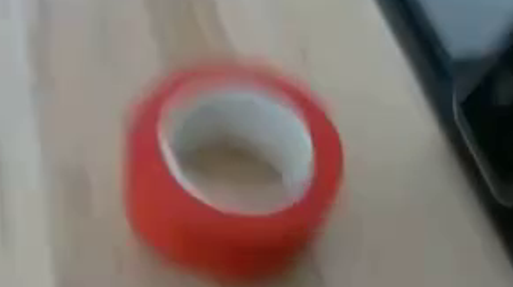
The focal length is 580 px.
In this image, the depth of the red tape roll near x=231, y=101 is roughly 0.170 m.
For the red tape roll near x=231, y=101, the width is 0.059 m.
